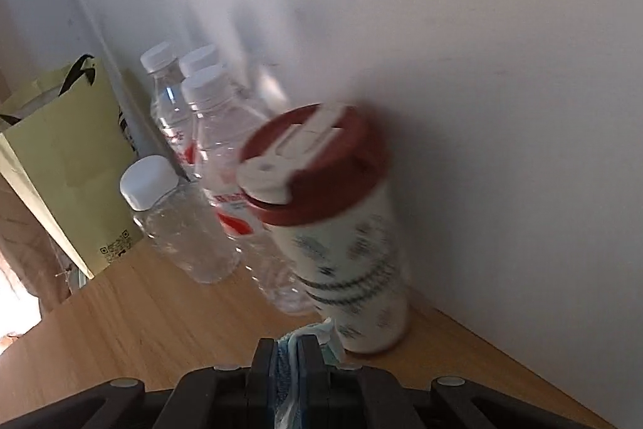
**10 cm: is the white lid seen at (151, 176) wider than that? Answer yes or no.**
No.

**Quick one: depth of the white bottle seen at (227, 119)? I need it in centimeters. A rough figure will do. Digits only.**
32

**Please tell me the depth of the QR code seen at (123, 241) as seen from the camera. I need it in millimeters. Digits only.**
606

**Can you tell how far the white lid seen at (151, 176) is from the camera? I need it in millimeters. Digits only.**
484

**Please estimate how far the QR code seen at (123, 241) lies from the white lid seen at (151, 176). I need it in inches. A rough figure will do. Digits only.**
6

